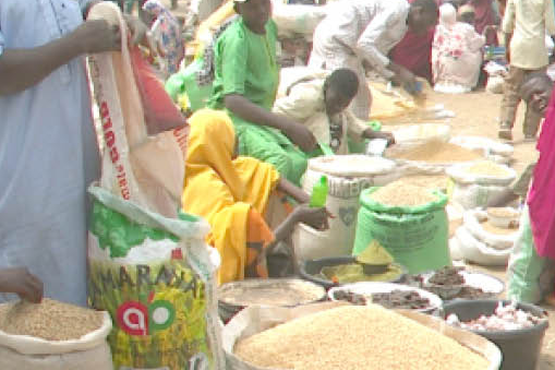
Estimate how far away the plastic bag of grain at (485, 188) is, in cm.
609.4
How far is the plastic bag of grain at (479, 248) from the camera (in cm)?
557.8
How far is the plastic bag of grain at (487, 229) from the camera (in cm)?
555.1
